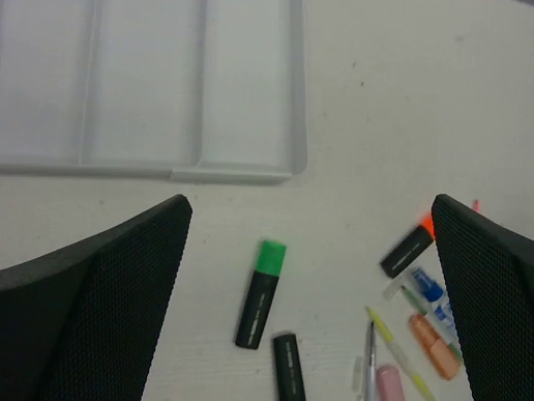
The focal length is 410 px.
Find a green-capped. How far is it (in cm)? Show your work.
Location: (272, 253)
Opposite edges: (267, 272), (275, 242)
Apparent size = √((275 - 267)² + (272 - 242)²) = 31 px
Physical size ≈ 3.2 cm
Depth = focal length × physical size / apparent size = 410 × 3.2 / 31 = 42.3 cm
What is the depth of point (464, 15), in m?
0.626
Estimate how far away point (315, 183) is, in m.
0.466
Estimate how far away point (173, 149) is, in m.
0.405
